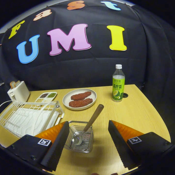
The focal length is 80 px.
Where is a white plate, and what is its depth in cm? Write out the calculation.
Location: (67, 98)
Edges: (63, 102), (96, 96)
Size in pixels = √((96 - 63)² + (102 - 96)²) = 34 px
Real size ≈ 20.1 cm
Depth = focal length · real size / size in pixels = 80 · 20.1 / 34 = 47.3 cm
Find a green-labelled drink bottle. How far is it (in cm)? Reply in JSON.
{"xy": [118, 84], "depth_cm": 35.7}
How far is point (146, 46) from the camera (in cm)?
49.1
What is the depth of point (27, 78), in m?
0.646
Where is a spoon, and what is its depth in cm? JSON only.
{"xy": [87, 126], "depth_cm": 18.8}
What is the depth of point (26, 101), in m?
0.513
